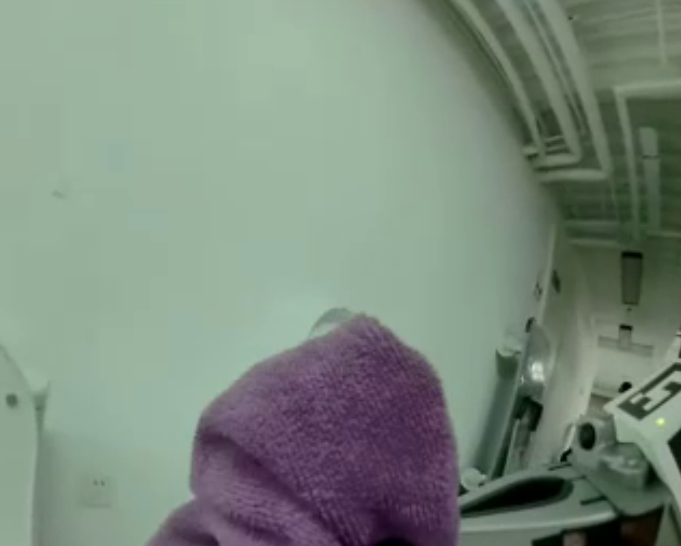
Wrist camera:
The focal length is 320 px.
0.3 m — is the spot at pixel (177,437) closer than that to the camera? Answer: No
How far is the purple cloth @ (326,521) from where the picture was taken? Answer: Around 0.072 m
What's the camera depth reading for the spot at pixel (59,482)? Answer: Around 0.413 m
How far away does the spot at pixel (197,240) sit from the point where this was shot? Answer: Around 0.697 m
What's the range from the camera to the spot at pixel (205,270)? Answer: Around 0.704 m
